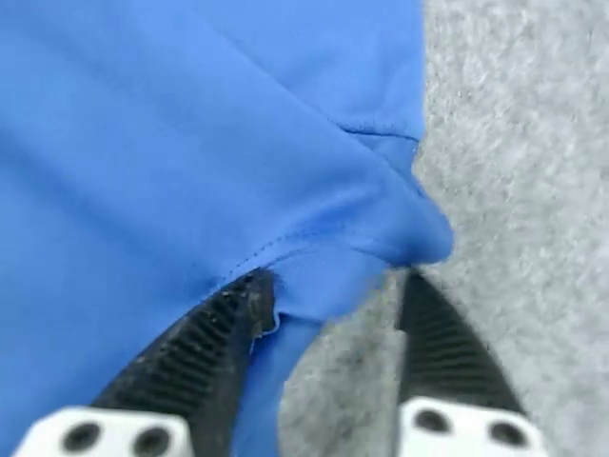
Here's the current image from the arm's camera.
In this image, the depth of the shirt near (190, 143) is roughly 12.4 cm.
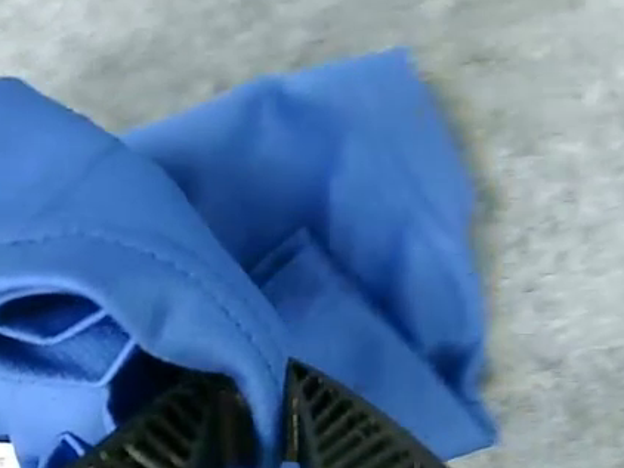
In this image, the depth of the surface at (546, 400) is roughly 24.1 cm.
